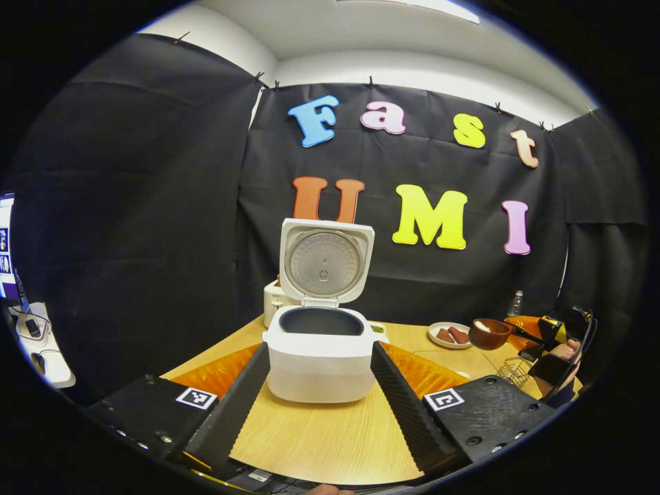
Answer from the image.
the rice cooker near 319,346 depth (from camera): 0.325m.
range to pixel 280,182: 1.008m.
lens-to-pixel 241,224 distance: 1.016m.
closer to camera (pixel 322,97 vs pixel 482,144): Pixel 482,144.
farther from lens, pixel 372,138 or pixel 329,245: Pixel 372,138.
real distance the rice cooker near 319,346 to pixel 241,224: 0.867m.
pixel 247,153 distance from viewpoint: 1.016m.
